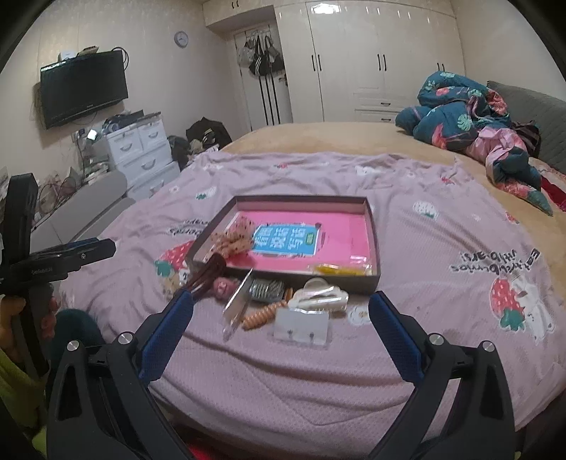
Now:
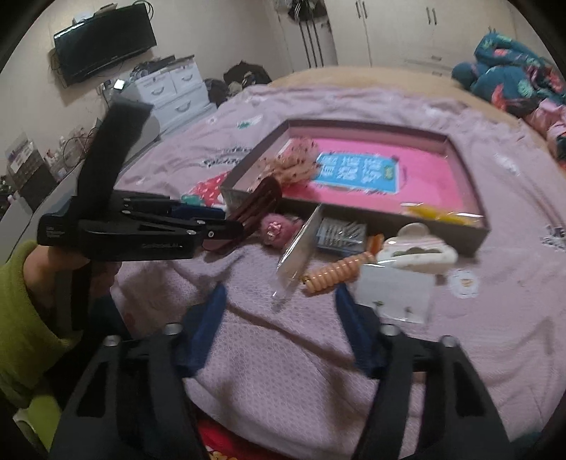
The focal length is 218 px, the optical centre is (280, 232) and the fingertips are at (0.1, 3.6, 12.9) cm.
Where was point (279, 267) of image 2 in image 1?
[224, 312]
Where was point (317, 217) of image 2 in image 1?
[249, 279]
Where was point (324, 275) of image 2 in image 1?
[254, 316]
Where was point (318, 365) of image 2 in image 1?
[254, 372]
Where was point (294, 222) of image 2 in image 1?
[234, 283]
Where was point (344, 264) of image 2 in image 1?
[267, 308]
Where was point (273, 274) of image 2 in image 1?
[222, 316]
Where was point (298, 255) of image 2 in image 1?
[237, 304]
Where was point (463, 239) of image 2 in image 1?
[360, 284]
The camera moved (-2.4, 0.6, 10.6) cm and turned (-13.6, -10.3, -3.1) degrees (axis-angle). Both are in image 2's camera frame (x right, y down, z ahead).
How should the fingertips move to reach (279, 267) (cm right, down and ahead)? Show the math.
Match in image 1: (224, 312)
Lens distortion: too large to triangulate
Depth by eye ≈ 15.7 cm
Right of the camera = (x - centre x) × depth / focal length = (279 - 280) × 15.7 / 218 = -0.1 cm
Down from the camera = (y - centre y) × depth / focal length = (267 - 232) × 15.7 / 218 = 2.5 cm
Offset = (right, down, depth) - fingertips = (-0.1, 2.5, 15.7) - (0.1, 3.6, 12.9) = (-0.2, -1.1, 2.8) cm
Between the fingers? no
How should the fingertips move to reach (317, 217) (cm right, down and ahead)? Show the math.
Match in image 1: (249, 279)
Lens distortion: too large to triangulate
Depth by eye ≈ 19.1 cm
Right of the camera = (x - centre x) × depth / focal length = (317 - 280) × 19.1 / 218 = 3.2 cm
Down from the camera = (y - centre y) × depth / focal length = (217 - 232) × 19.1 / 218 = -1.3 cm
Offset = (right, down, depth) - fingertips = (3.2, -1.3, 19.1) - (0.1, 3.6, 12.9) = (3.1, -4.9, 6.2) cm
Between the fingers? no
